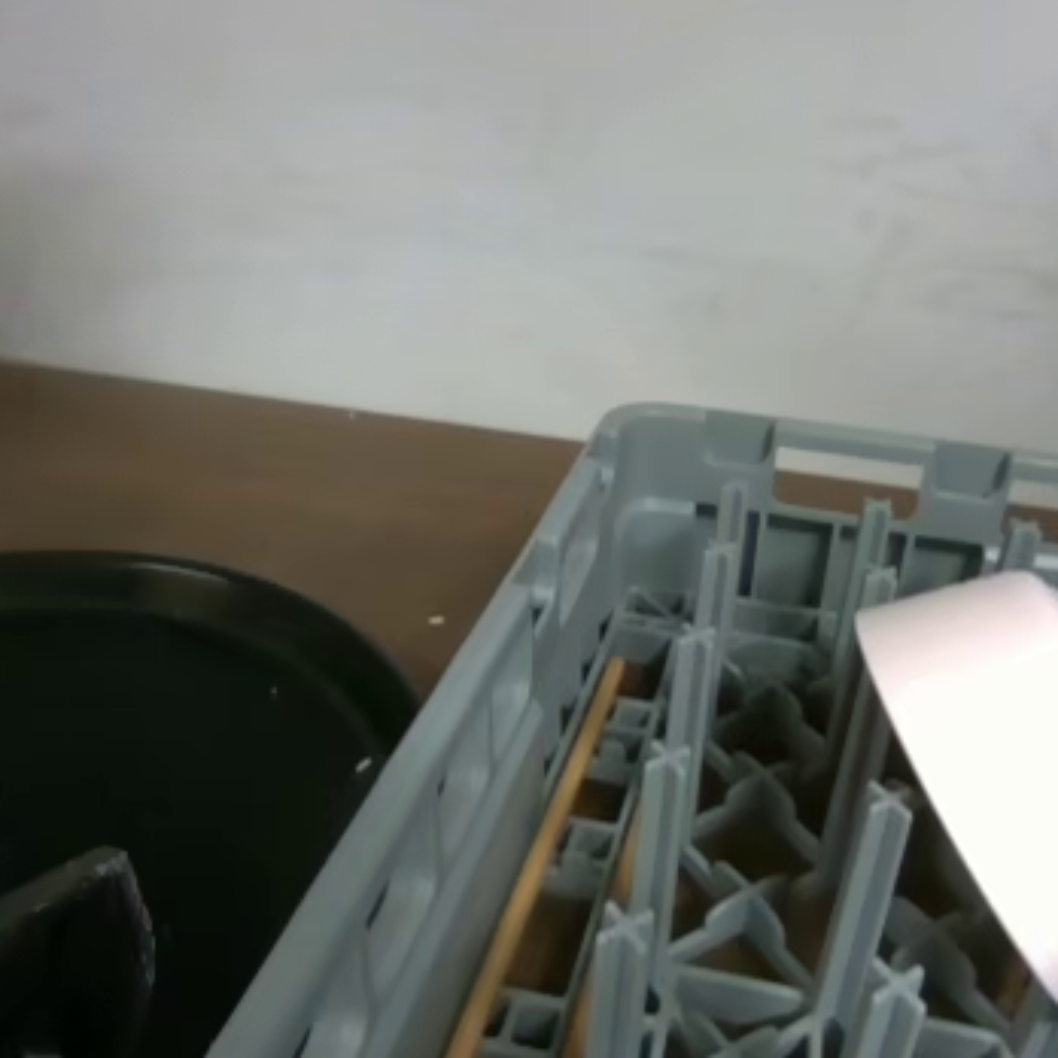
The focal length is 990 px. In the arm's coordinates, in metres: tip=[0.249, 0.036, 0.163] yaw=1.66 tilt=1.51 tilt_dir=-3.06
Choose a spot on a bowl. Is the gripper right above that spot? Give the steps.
Bowl: pixel (1044, 773)
Where the gripper would land: below the picture
Offset right in the picture: about 0.104 m
Offset up in the picture: about 0.109 m
Picture right, in the arm's axes = (cos(yaw), sin(yaw)) = (cos(1.66), sin(1.66)) = (-0.089, 0.996)
Picture up, in the arm's axes = (-sin(yaw), cos(yaw)) = (-0.996, -0.089)
Move = offset right * picture right + offset up * picture up = 0.104 * (-0.089, 0.996) + 0.109 * (-0.996, -0.089) = (-0.118, 0.094) m
Goal = tip + move = (0.249, 0.036) + (-0.118, 0.094) = (0.131, 0.130) m
Length of the move = sqrt((-0.118)^2 + 0.094^2) = 0.151 m
Lined up (within 0.02 m)? 0.151 >= 0.02, so no
